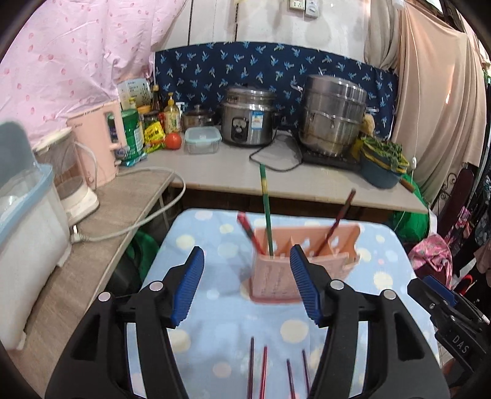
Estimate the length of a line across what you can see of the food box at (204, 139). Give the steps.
True size ≈ 14.8 cm
Endpoints: (183, 141), (221, 139)
Size in the image = √((221 - 183)² + (141 - 139)²) = 38 px
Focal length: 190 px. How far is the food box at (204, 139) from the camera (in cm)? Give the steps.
Depth = focal length × true size / size in the image = 190 × 14.8 / 38 = 74.0 cm
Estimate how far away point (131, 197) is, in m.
0.440
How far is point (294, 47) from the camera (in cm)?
72.2
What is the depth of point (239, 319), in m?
0.287
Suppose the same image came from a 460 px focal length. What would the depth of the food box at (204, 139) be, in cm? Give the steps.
Depth = focal length × true size / size in the image = 460 × 14.8 / 38 = 179.2 cm
